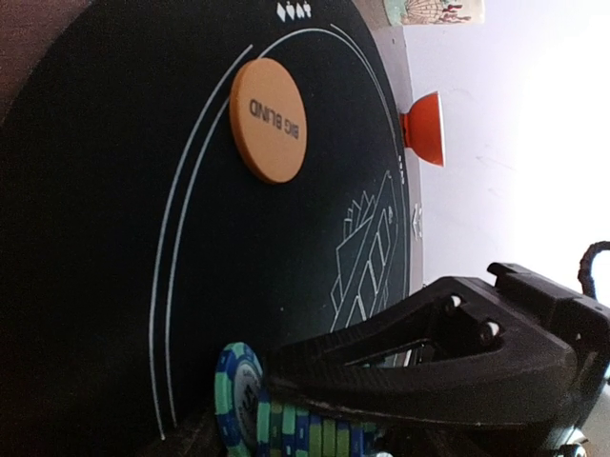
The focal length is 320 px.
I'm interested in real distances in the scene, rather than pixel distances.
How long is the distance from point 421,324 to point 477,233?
0.646 meters

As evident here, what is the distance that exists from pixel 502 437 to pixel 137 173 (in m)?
0.127

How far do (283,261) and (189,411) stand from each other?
68mm

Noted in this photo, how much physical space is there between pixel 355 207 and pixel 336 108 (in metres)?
0.067

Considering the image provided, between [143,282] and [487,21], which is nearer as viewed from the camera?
[143,282]

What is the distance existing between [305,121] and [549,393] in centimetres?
13.3

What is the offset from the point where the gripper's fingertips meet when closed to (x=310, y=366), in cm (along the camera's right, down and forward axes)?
(-0.2, -1.8, -1.2)

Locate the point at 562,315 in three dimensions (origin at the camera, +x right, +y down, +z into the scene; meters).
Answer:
(0.078, 0.024, 0.078)

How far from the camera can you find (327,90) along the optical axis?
6.61 inches

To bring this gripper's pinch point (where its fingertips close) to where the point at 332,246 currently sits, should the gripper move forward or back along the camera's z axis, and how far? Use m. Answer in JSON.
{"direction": "forward", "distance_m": 0.083}

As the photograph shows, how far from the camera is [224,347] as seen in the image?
0.094m

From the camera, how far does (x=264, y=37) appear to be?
0.359ft

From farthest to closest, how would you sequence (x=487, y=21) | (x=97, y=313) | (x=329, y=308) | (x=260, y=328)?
(x=487, y=21), (x=329, y=308), (x=260, y=328), (x=97, y=313)

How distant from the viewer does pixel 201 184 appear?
3.38 inches

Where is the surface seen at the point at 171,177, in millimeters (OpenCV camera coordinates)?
(-36, -15, 75)

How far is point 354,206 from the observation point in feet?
0.692

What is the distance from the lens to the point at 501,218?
0.626m

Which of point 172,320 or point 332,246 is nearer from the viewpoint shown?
point 172,320

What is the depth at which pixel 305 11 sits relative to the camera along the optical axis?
0.141 meters

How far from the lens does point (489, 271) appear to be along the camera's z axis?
0.117 metres

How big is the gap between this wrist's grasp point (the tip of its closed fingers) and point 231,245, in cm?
5.7

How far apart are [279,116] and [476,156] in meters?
0.622

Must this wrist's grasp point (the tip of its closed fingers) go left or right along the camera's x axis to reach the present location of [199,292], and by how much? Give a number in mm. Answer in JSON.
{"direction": "left", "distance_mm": 33}

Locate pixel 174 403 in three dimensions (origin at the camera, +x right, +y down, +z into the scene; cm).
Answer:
(-3.8, 4.5, 7.4)

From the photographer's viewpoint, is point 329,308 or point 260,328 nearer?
point 260,328

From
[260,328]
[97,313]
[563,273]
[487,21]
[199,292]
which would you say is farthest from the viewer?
[563,273]

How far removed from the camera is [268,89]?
108 mm
